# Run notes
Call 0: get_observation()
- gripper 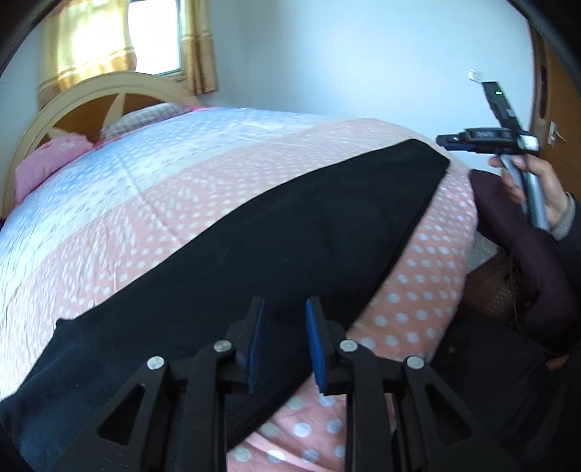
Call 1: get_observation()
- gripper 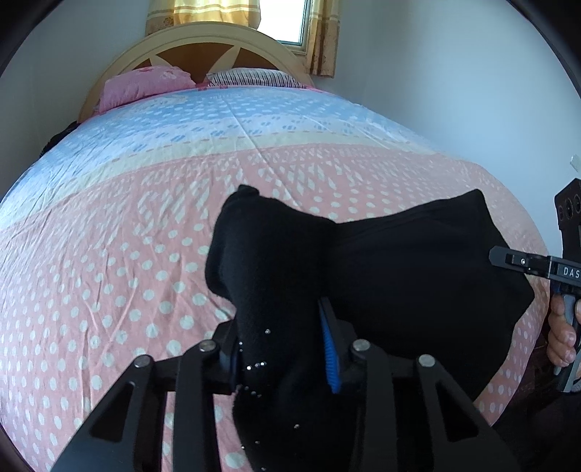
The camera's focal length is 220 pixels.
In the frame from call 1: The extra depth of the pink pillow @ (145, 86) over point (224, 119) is 34.9cm.
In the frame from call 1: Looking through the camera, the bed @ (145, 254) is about 16.1cm away.
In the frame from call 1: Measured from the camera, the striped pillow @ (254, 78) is 110.6cm away.
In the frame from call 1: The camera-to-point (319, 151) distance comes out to 33.2cm.
